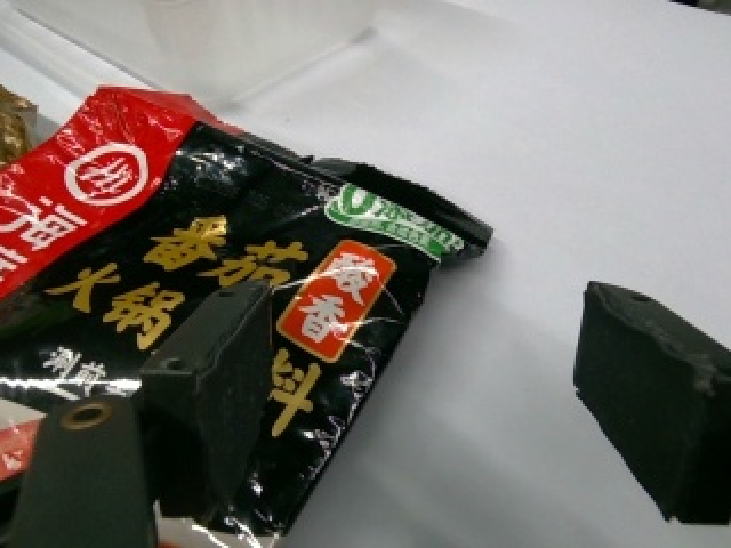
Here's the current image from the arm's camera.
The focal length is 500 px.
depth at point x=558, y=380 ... 14 centimeters
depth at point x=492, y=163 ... 21 centimeters
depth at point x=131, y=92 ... 18 centimeters
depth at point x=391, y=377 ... 15 centimeters
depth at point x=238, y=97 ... 25 centimeters
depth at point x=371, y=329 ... 13 centimeters
